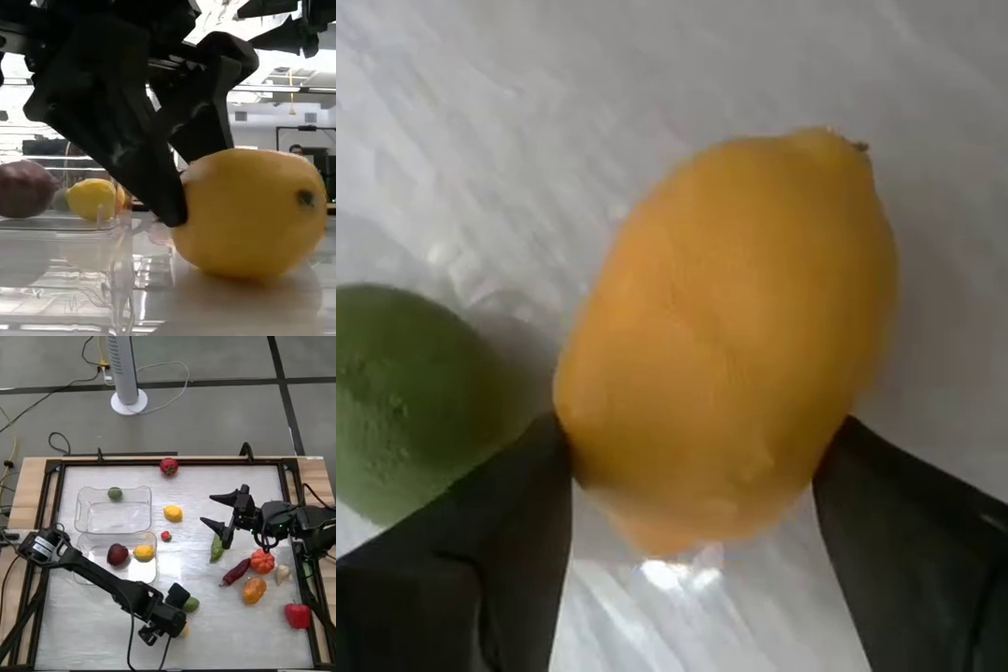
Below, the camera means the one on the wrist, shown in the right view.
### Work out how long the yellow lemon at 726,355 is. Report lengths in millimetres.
73 mm

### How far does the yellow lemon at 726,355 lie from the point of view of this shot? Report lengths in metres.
0.083 m

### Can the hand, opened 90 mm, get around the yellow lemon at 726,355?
yes

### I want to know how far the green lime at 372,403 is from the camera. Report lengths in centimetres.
10.6 cm

